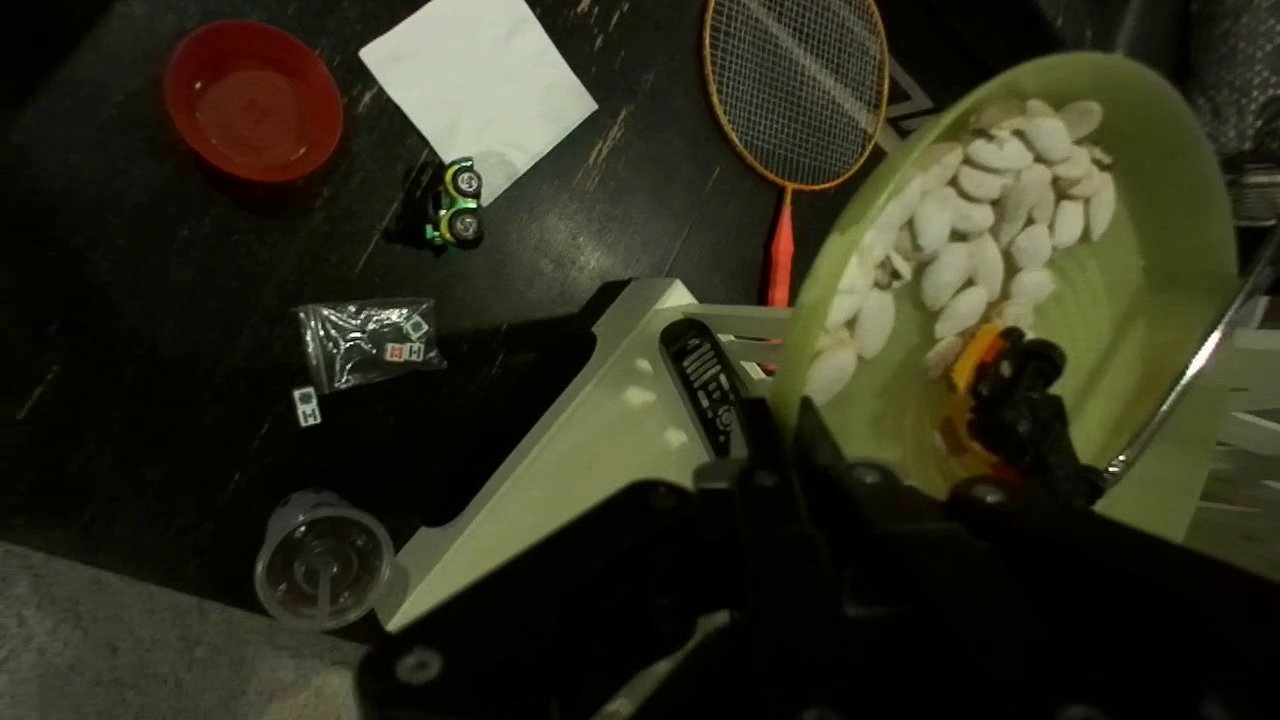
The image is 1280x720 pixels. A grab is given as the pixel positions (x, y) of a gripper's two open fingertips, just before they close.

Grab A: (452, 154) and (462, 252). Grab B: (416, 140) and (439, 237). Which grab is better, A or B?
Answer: A

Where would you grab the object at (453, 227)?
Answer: [[441, 158], [464, 253]]

